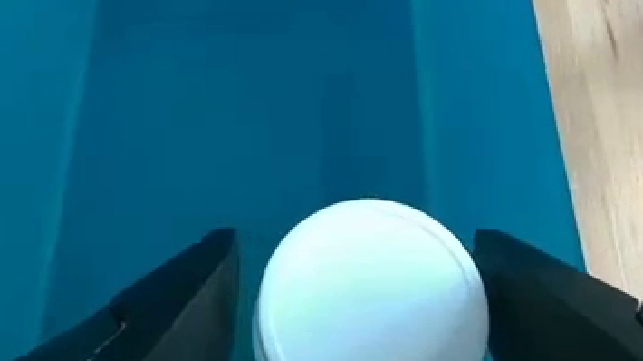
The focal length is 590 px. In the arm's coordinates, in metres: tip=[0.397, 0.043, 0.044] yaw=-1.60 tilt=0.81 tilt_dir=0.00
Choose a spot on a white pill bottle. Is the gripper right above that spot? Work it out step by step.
White pill bottle: pixel (370, 318)
Spot straight below the gripper: (369, 260)
Gap right in the image: about -0.002 m
Gap up in the image: about -0.014 m
Image right, in the arm's axes = (cos(yaw), sin(yaw)) = (cos(-1.60), sin(-1.60)) = (-0.029, -1.000)
Image up, in the arm's axes = (-sin(yaw), cos(yaw)) = (1.000, -0.029)
Move = gap right * image right + gap up * image up = -0.002 * (-0.029, -1.000) + (-0.014) * (1.000, -0.029) = (-0.014, 0.002) m
Target = tip + move = (0.397, 0.043) + (-0.014, 0.002) = (0.383, 0.045) m
Length of the move = sqrt((-0.014)^2 + 0.002^2) = 0.014 m
Lined up (within 0.02 m)? 0.014 < 0.02, so yes
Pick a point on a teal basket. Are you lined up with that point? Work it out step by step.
Teal basket: pixel (254, 53)
Spot straight below the gripper: (369, 260)
Gap right in the image: about -0.031 m
Gap up in the image: about 0.082 m
Image right, in the arm's axes = (cos(yaw), sin(yaw)) = (cos(-1.60), sin(-1.60)) = (-0.029, -1.000)
Image up, in the arm's axes = (-sin(yaw), cos(yaw)) = (1.000, -0.029)
Move = gap right * image right + gap up * image up = -0.031 * (-0.029, -1.000) + 0.082 * (1.000, -0.029) = (0.083, 0.029) m
Target = tip + move = (0.397, 0.043) + (0.083, 0.029) = (0.480, 0.072) m
Length of the move = sqrt(0.083^2 + 0.029^2) = 0.088 m
Lined up (within 0.02 m)? 0.088 >= 0.02, so no
